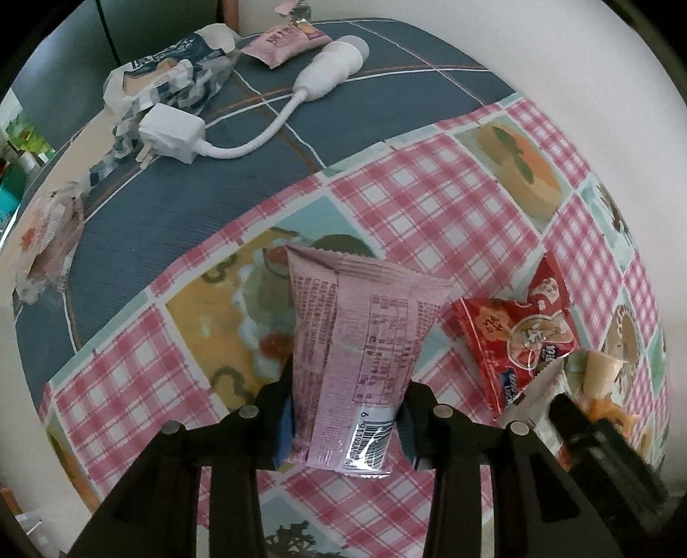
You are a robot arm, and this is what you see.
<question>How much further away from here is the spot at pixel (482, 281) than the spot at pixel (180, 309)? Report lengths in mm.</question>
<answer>~26 mm.</answer>
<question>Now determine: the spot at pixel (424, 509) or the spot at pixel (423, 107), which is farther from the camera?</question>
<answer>The spot at pixel (423, 107).</answer>
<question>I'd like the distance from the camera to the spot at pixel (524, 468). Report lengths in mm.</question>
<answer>~46 mm.</answer>
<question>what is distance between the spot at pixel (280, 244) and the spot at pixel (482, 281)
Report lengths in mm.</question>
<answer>~127 mm.</answer>
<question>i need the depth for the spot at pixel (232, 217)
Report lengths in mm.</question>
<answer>~144 mm.</answer>
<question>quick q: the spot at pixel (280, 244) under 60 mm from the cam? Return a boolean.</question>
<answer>False</answer>
